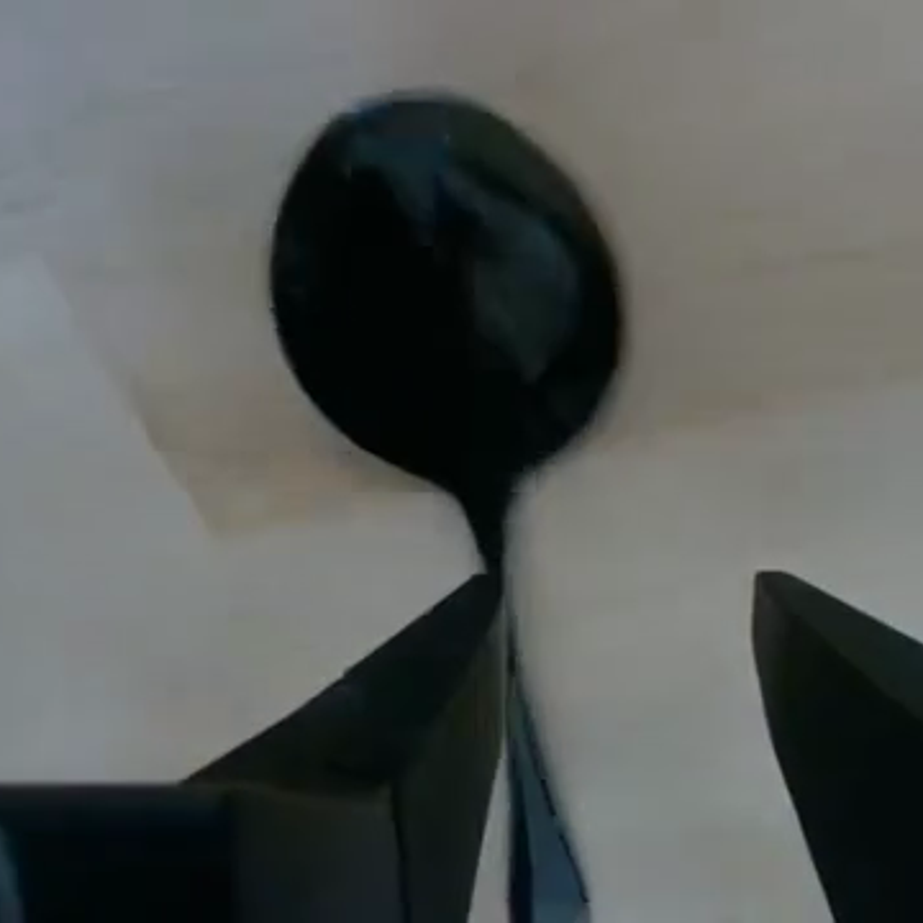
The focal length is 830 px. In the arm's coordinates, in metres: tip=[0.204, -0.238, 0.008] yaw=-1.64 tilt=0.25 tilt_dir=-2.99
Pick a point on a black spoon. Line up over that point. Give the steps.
Black spoon: pixel (447, 283)
Where the gripper would land: (625, 541)
Gap right in the picture ≈ -0.022 m
Gap up in the picture ≈ 0.041 m
Picture right, in the arm's axes = (cos(yaw), sin(yaw)) = (cos(-1.64), sin(-1.64)) = (-0.069, -0.998)
Picture up, in the arm's axes = (-sin(yaw), cos(yaw)) = (0.998, -0.069)
Move = gap right × picture right + gap up × picture up = -0.022 × (-0.069, -0.998) + 0.041 × (0.998, -0.069) = (0.042, 0.019) m
Goal = tip + move = (0.204, -0.238) + (0.042, 0.019) = (0.246, -0.219) m
Distance to move = √(0.042² + 0.019²) = 0.046 m
Lined up before moving (within 0.02 m)? 0.046 ≥ 0.02, so no
